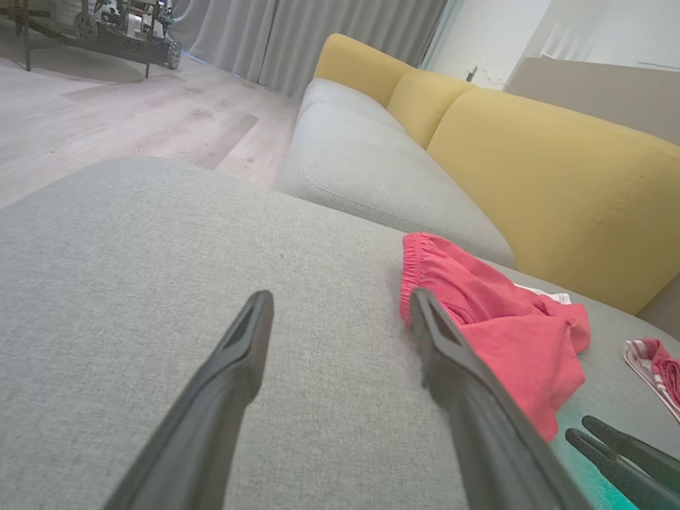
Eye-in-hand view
[request] Is pixel (77, 215) farther from the camera than pixel (410, 155), or is it the other way around?
(a) pixel (410, 155)
(b) pixel (77, 215)
[reply] a
[request] Is pixel (150, 379) farther from the camera than pixel (298, 52), or is it the other way around?
(a) pixel (150, 379)
(b) pixel (298, 52)
[reply] b
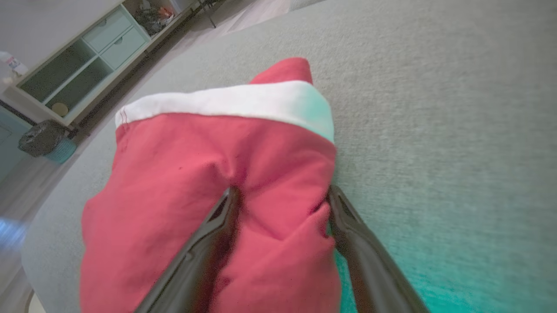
[request] Is pixel (149, 161) farther from the camera than pixel (53, 222), or is it the other way around?
(a) pixel (53, 222)
(b) pixel (149, 161)
[reply] a
[request] Is pixel (218, 56) farther from the camera than pixel (377, 135), or is it the other way around?
(a) pixel (377, 135)
(b) pixel (218, 56)
[reply] b
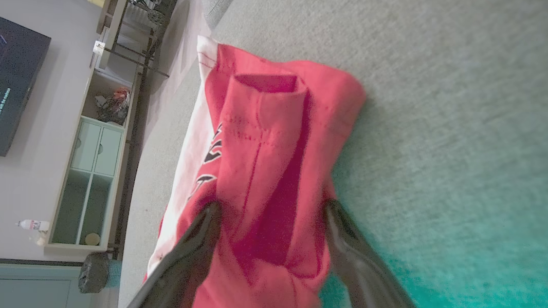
[request] Is pixel (300, 220) farther from the camera than pixel (238, 8), or is it the other way around?
(a) pixel (300, 220)
(b) pixel (238, 8)
[reply] b
[request] Is pixel (61, 156) farther from the camera than pixel (410, 93), or is it the other way around?
(a) pixel (61, 156)
(b) pixel (410, 93)
[reply] a
